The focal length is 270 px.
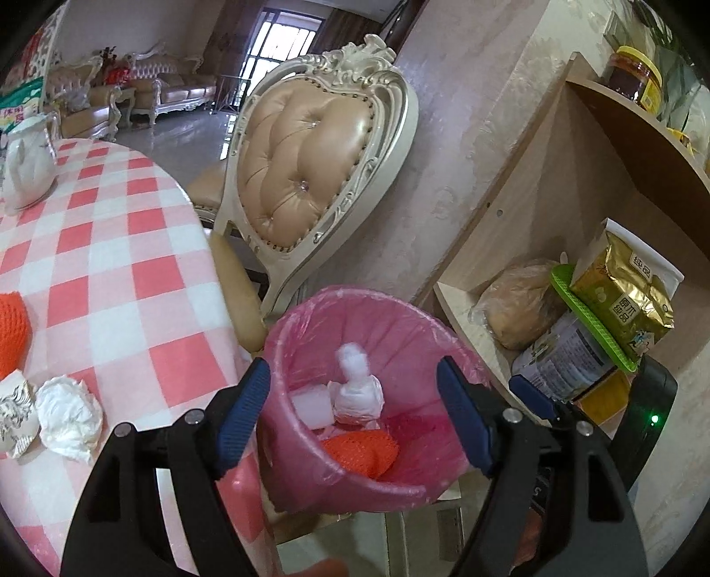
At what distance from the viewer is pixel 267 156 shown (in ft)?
1.681

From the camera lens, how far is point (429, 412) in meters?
0.342

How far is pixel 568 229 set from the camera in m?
0.317

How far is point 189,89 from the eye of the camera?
2671 millimetres

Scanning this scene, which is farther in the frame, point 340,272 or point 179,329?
point 340,272

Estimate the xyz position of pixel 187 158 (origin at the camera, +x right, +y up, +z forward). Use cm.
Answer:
(-168.6, 135.0, 213.9)

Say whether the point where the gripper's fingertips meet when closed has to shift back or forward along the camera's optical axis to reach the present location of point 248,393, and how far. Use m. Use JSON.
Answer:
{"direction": "back", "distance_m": 0.037}

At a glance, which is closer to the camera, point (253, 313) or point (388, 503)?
point (388, 503)

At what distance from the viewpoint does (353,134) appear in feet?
1.338

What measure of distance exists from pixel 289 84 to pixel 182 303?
1.885 feet

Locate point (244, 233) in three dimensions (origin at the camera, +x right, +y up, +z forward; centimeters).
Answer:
(-29.6, 15.8, 68.7)

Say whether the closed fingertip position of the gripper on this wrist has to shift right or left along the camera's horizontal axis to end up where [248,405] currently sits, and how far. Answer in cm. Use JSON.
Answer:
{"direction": "left", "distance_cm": 3.9}

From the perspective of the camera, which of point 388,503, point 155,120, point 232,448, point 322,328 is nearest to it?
point 232,448

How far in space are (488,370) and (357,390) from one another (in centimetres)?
17.5

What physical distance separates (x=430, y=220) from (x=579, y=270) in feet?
0.685

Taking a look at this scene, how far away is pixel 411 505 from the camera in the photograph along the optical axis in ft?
0.555

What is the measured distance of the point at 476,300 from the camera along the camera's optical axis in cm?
39.8

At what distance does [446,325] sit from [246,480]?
0.310 meters

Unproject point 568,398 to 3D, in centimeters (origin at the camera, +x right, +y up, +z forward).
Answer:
(25.9, -12.9, 23.6)

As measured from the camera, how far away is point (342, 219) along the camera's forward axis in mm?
426

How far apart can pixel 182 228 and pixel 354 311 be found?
25.0 centimetres

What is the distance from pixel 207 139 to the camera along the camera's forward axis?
2.678 metres

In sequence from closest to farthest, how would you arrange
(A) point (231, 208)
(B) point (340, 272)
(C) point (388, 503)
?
(C) point (388, 503) → (B) point (340, 272) → (A) point (231, 208)

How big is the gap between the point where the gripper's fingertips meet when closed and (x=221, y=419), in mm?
71

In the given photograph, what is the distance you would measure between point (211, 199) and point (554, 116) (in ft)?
3.389

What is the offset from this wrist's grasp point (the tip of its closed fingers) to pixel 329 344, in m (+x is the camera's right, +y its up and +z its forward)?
(-0.033, -0.036, 0.236)

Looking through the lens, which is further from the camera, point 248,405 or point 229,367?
point 229,367
